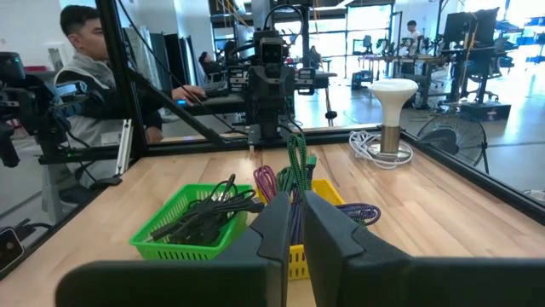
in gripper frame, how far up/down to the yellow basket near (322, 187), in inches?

It's 5.3 in down in the gripper's frame.

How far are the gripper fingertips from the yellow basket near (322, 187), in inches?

About 12.3 in from the yellow basket near (322, 187).

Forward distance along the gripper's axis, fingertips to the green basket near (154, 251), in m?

Something like 0.151 m.

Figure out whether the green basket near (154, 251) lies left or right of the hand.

Easy: left.

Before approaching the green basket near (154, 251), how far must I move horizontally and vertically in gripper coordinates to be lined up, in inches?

Move 5.5 in left and 5.9 in down.

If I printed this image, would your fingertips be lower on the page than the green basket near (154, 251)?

No.

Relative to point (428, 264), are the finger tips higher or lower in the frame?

The finger tips are higher in the frame.

